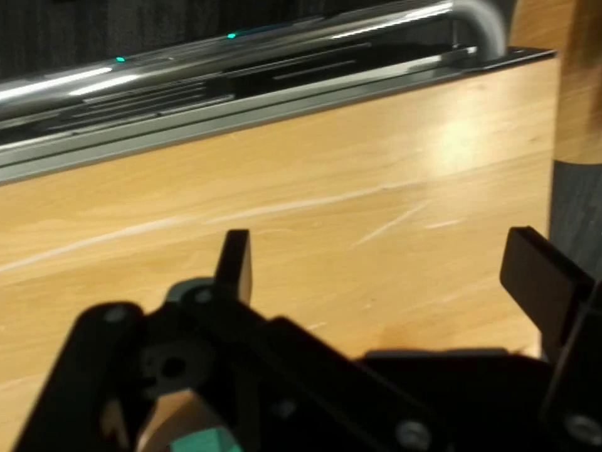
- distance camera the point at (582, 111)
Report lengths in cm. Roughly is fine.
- 57 centimetres
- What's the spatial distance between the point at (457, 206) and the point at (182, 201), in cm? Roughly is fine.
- 23 centimetres
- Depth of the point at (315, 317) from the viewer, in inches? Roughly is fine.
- 16 inches
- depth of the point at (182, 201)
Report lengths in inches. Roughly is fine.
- 14 inches
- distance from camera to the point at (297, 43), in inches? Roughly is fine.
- 14 inches
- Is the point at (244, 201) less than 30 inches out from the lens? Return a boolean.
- True
